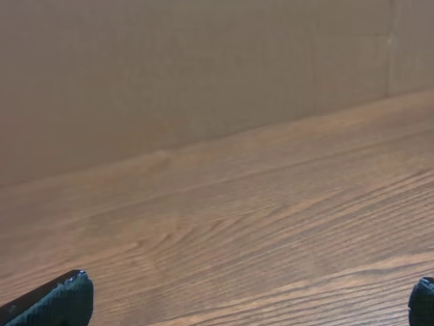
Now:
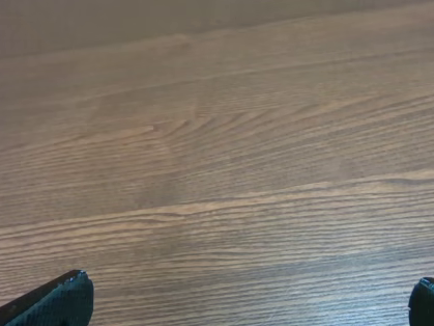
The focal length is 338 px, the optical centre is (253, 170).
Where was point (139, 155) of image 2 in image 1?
[124, 273]
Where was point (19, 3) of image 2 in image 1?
[13, 140]
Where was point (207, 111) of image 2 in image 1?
[188, 222]
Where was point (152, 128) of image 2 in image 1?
[137, 244]
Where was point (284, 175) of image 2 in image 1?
[263, 279]
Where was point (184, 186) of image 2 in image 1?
[169, 301]
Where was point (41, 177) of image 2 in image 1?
hidden
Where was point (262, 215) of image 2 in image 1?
[245, 323]
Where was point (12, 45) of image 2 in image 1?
[5, 175]
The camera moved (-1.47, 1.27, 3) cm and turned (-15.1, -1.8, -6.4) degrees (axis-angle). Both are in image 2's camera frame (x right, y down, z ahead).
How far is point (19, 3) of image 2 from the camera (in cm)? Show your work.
Same point in image 1: (13, 140)
Lens distortion: too large to triangulate
Depth by eye ≈ 50.8 cm
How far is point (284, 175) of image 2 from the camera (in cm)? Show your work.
Same point in image 1: (263, 279)
Lens distortion: small
With the camera's turn undone = (263, 279) rotated by (15.1, 1.8, 6.4) degrees = (266, 188)
Disparity in x = 266 - 284 = -18 px
Pixels from centre = 266 - 253 = 13 px
Depth = (focal length · move right - pixels from centre · move ahead) / disparity = (338 · (-1.47) - 13 · 3) / (-18) = (-496.86 - 39) / (-18) = -535.86 / (-18) = 29.8 cm
